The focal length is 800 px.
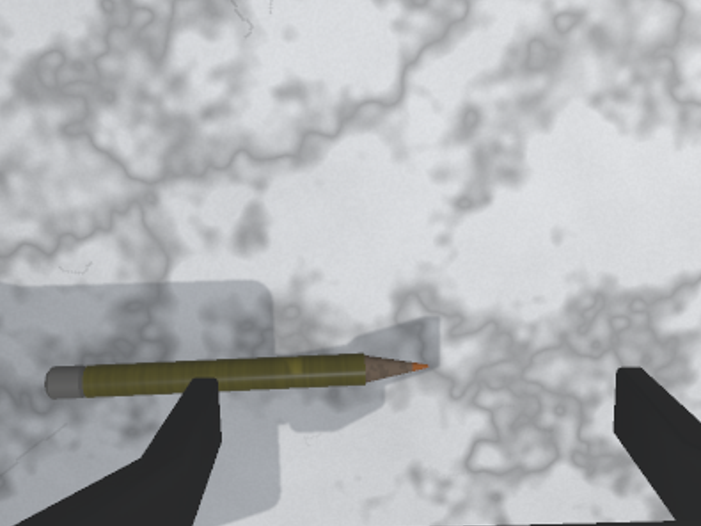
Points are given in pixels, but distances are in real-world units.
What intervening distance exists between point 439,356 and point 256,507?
6.0 cm

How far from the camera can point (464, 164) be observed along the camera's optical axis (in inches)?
7.12

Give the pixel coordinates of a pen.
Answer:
[228, 374]

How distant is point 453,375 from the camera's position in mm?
195

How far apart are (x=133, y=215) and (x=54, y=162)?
0.021 meters

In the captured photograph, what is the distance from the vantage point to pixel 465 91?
0.177 m

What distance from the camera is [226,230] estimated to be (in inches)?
7.20

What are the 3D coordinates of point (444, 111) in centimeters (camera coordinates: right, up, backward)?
(2.1, 3.4, -17.8)

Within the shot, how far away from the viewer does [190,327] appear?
0.189 meters

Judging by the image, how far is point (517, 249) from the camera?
187 millimetres

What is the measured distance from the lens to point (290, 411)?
19.6 cm

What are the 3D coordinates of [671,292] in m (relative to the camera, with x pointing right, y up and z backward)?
(0.077, -0.007, -0.191)

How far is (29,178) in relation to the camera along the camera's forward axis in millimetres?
178
